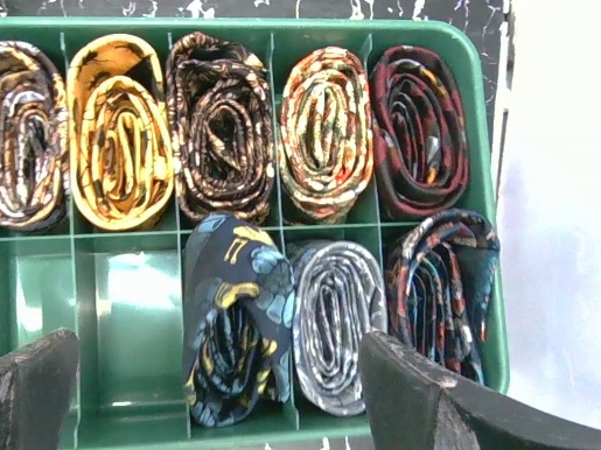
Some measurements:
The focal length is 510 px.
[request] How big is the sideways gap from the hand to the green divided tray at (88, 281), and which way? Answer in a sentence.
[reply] The sideways correction needed to align the end effector with the green divided tray is 8.9cm left.
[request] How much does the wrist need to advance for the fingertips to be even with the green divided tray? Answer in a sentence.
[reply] The gripper's remaining advance to be level with the green divided tray is 12.6cm.
